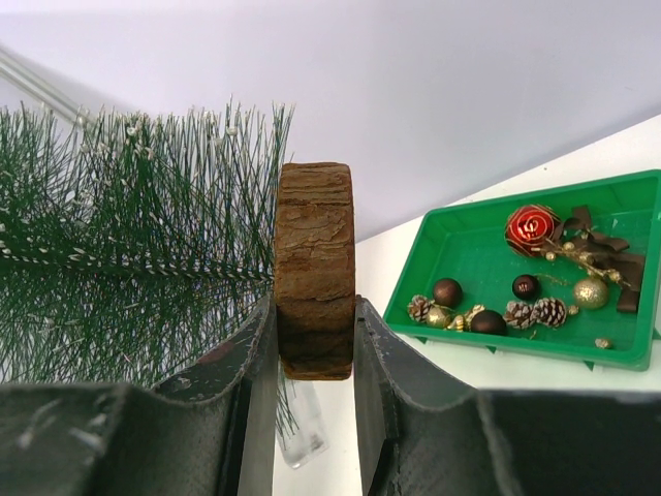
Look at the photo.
Sweeping your eyes across from the left edge, would the tray at pixel [460, 245] be seen after or before the midpoint? after
Would pulling the tray at pixel [460, 245] to the right bring it closer to the centre of the photo? no
